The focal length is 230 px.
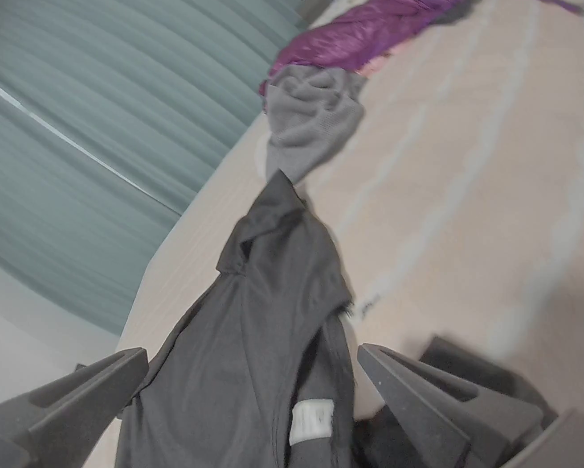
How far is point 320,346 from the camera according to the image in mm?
146

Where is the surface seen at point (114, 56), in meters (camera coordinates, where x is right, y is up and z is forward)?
(-1.040, 1.128, 0.936)

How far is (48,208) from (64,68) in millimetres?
1050

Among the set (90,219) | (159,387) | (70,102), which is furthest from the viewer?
(90,219)

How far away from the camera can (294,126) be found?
30.3cm

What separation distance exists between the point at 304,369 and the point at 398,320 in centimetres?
6.8

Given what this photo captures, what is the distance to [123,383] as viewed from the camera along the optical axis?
60mm

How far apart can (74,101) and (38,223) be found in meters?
1.04

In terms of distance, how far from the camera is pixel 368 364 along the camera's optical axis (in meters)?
0.09

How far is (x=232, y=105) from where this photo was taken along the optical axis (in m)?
1.33

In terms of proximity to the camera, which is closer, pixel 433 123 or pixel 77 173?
pixel 433 123

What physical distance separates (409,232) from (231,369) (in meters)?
0.19

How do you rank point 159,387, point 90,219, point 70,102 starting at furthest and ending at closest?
point 90,219
point 70,102
point 159,387

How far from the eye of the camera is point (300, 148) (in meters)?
0.30

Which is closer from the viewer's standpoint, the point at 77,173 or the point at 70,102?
the point at 70,102

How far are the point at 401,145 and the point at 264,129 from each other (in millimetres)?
614

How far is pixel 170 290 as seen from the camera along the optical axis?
52.1 cm

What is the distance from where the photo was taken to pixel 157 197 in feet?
4.70

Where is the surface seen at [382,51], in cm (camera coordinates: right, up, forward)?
(17.0, 31.2, 33.4)

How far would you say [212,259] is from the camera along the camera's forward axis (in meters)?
0.41

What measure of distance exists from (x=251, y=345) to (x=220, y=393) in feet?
0.22

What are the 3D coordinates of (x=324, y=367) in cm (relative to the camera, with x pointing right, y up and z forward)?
(2.3, -8.4, 13.5)
